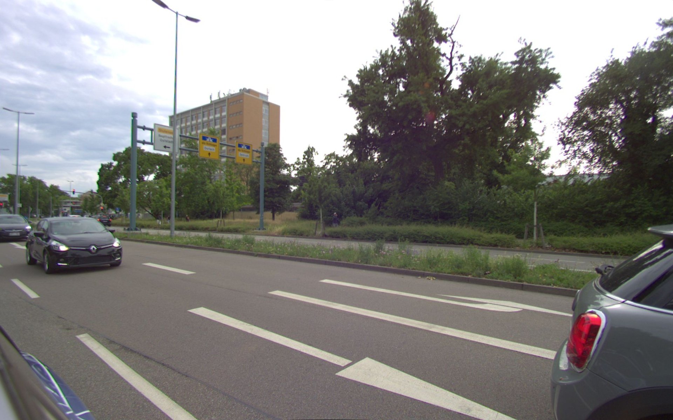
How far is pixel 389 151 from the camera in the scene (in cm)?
2742

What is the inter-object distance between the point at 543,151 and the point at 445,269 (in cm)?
1237

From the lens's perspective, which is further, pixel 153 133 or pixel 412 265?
pixel 153 133

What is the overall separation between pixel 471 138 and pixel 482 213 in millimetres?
6781

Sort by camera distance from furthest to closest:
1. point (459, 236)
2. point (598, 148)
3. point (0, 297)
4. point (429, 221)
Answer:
point (429, 221) → point (598, 148) → point (459, 236) → point (0, 297)

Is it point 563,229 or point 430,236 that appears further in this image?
point 563,229

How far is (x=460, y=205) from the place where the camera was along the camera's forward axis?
24.5 metres

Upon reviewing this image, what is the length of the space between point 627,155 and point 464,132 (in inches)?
352

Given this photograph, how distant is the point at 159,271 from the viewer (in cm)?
923

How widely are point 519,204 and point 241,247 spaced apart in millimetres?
18534

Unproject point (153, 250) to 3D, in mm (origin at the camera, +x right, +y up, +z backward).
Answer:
(-7655, -1733, -15085)

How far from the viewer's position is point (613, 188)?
2063 cm

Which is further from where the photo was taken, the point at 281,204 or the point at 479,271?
the point at 281,204

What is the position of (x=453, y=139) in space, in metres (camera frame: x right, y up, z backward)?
(9.69, 5.33, -27.66)

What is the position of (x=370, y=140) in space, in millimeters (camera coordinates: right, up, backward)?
(3503, 5868, -30981)

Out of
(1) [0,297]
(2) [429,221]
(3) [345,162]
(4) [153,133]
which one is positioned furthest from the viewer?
(3) [345,162]

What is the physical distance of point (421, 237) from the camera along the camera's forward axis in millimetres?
19518

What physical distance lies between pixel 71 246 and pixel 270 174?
3894 centimetres

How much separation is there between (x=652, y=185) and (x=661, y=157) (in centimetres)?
357

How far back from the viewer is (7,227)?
19449 mm

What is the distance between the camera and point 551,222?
867 inches

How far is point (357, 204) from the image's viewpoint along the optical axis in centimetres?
3680

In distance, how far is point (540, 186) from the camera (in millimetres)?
16221
